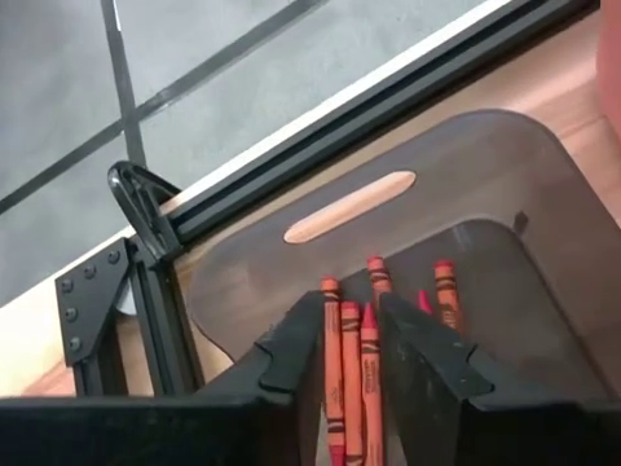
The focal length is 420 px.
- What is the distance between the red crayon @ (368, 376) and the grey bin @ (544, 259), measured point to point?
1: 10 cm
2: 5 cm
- 1
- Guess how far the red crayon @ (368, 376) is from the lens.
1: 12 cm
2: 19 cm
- 2
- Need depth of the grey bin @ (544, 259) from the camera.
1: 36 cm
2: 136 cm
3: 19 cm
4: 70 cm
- 3
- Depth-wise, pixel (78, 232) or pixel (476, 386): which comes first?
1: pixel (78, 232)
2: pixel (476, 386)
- 2
